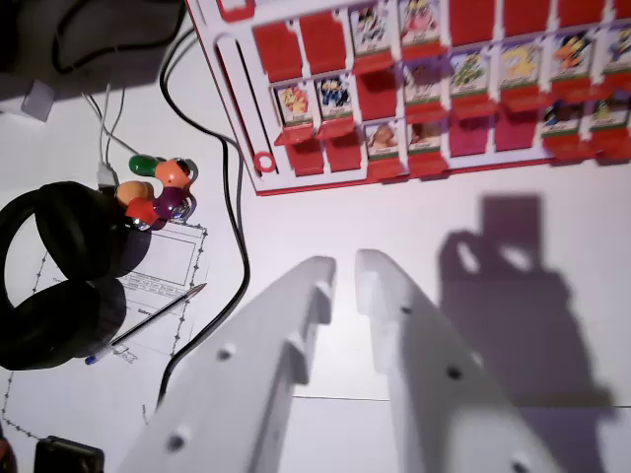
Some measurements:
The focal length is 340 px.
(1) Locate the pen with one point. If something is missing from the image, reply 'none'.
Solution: (147,320)
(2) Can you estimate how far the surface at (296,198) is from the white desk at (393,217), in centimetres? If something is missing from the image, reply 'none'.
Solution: 8.8 centimetres
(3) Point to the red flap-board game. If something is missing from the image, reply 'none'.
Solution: (434,90)
